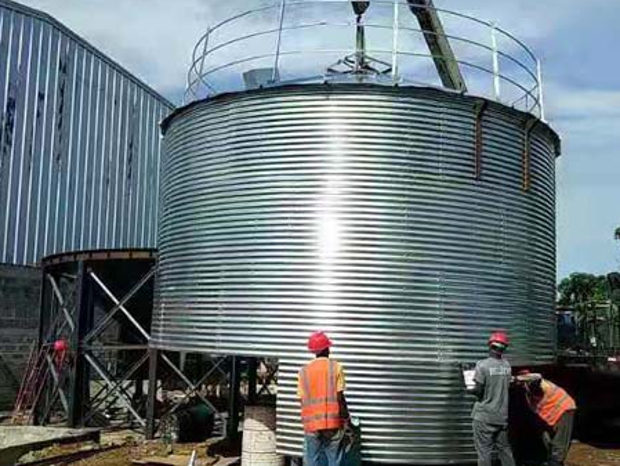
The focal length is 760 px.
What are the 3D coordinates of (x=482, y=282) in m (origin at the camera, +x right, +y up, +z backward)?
(2.48, -0.71, -10.84)

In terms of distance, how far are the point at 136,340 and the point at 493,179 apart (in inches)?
540

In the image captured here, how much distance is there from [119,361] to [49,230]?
4.68m

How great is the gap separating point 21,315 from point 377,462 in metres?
14.5

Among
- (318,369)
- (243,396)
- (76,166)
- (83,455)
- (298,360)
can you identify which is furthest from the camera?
(76,166)

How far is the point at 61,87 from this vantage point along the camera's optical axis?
23.6 meters

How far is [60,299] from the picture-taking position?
17.7m

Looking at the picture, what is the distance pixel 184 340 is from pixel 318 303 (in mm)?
2553

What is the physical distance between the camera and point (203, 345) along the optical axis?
37.3ft

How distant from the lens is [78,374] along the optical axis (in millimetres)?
16579

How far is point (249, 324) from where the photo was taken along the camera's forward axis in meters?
10.9

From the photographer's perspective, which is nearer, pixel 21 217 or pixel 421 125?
pixel 421 125

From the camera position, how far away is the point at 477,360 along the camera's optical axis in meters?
10.6

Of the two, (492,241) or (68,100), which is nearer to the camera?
(492,241)

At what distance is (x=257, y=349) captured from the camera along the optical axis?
1072 cm

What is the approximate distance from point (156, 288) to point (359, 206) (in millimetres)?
4398

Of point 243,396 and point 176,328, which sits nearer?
point 176,328

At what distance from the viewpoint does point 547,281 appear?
12383 mm

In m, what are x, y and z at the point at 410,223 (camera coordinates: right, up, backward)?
(1.41, 0.14, -10.57)

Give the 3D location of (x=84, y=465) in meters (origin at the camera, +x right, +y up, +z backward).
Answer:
(-3.63, -3.75, -12.60)

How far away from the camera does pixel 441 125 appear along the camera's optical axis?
1091 cm

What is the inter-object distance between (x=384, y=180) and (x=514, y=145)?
2328 mm

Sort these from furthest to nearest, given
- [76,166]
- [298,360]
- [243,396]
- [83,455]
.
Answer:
[76,166] > [243,396] > [83,455] > [298,360]
